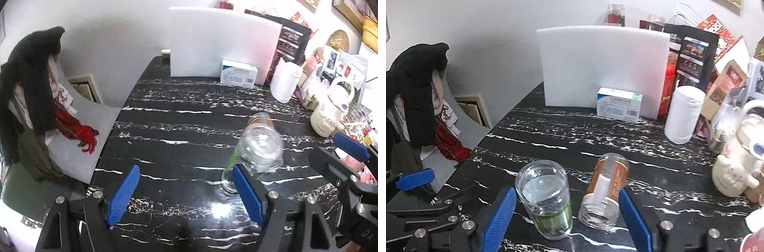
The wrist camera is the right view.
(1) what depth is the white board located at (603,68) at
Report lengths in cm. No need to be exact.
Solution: 45 cm
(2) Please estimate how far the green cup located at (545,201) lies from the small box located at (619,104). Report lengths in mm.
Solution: 365 mm
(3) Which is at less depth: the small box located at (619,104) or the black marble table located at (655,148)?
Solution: the black marble table
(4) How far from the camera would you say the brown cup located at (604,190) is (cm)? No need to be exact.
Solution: 25 cm
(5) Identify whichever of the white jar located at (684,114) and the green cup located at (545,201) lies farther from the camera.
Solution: the white jar
